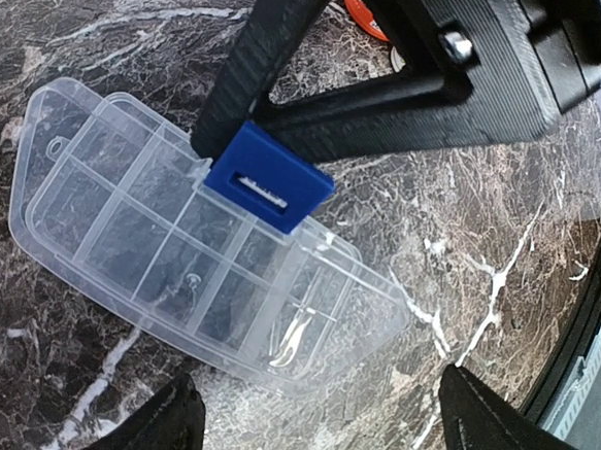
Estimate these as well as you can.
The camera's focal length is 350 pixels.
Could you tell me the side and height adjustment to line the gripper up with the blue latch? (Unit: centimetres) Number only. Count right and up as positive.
-1.6, +6.0
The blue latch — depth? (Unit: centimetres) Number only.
8.0
